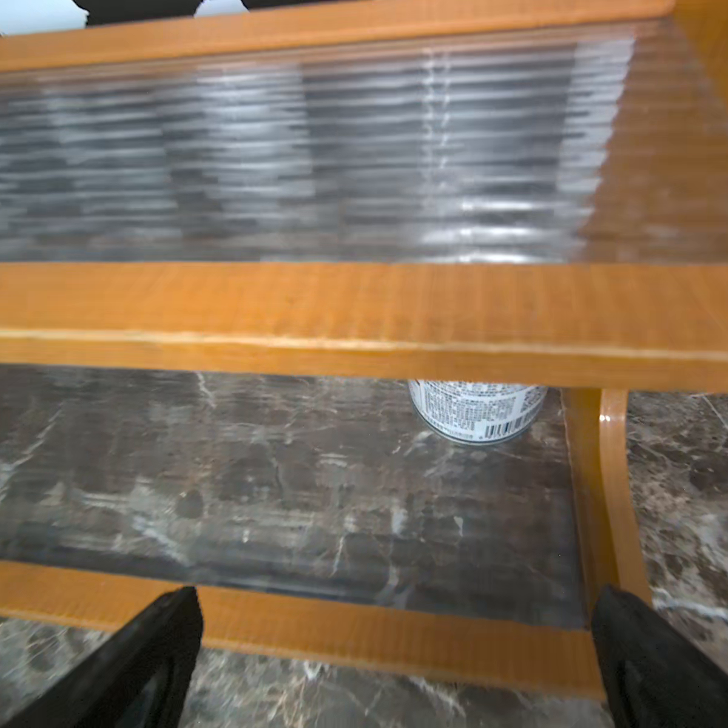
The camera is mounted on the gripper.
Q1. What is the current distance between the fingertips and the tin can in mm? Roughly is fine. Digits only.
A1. 100

